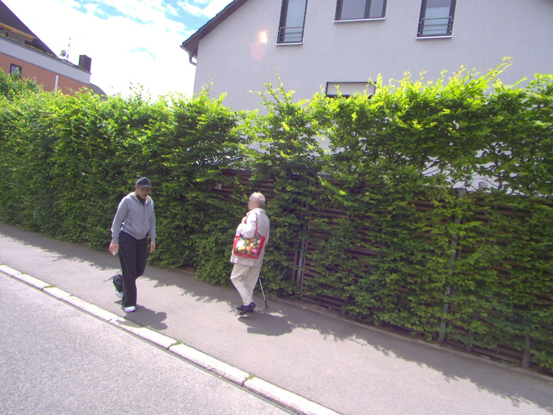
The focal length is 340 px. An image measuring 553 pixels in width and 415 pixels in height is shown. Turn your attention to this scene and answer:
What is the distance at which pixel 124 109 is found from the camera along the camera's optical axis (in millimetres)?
7525

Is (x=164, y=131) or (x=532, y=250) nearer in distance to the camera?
(x=532, y=250)

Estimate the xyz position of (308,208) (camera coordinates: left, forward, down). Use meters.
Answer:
(-0.51, 5.32, 0.01)

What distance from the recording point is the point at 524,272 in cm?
364

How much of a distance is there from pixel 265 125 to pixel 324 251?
80.5 inches

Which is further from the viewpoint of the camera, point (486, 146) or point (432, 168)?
point (432, 168)

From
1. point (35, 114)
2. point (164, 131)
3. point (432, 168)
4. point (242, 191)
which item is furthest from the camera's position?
point (35, 114)

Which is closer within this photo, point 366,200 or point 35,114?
point 366,200

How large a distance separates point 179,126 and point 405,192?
405 centimetres

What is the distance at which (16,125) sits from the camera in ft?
29.2

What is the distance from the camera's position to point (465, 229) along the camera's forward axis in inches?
151

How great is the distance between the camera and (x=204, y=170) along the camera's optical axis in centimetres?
602

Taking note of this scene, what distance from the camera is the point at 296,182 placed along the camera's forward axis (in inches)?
202

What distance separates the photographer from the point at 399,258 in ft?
13.8

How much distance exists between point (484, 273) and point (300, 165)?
8.88 ft

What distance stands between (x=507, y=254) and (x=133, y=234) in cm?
438

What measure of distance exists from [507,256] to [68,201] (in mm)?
8543

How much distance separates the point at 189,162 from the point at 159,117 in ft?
3.98

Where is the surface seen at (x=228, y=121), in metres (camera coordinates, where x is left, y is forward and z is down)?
(0.87, 6.29, -1.50)

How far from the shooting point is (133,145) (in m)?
6.72

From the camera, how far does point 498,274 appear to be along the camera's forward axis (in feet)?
11.8

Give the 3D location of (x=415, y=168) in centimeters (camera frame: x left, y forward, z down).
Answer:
(-167, 402, -45)

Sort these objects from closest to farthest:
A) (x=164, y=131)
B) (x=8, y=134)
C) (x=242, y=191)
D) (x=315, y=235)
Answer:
1. (x=315, y=235)
2. (x=242, y=191)
3. (x=164, y=131)
4. (x=8, y=134)
